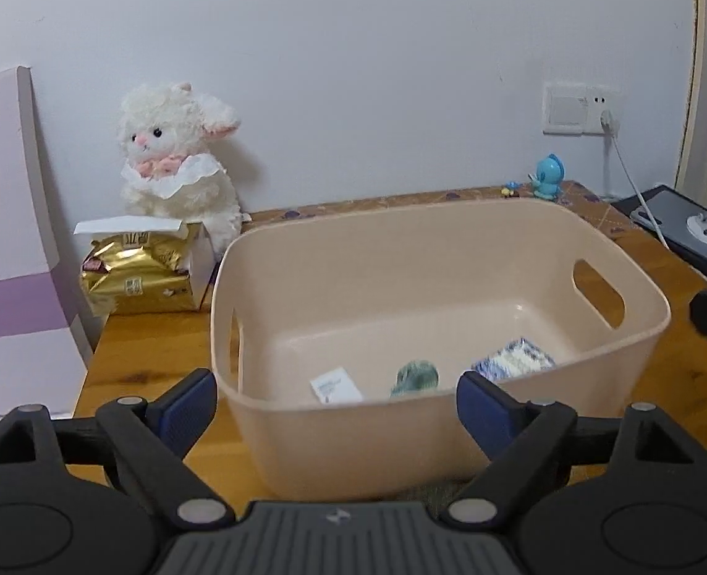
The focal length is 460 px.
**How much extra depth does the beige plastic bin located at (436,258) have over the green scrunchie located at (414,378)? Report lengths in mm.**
approx. 95 mm

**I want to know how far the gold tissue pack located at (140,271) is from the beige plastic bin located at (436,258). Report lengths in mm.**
approx. 305 mm

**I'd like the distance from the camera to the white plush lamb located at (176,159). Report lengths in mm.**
approx. 507 mm

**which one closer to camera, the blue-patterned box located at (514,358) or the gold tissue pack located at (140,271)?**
the blue-patterned box

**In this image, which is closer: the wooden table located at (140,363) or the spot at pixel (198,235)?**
the wooden table located at (140,363)

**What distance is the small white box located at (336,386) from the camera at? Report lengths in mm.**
approx. 363 mm

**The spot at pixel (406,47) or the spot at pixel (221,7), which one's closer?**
the spot at pixel (221,7)

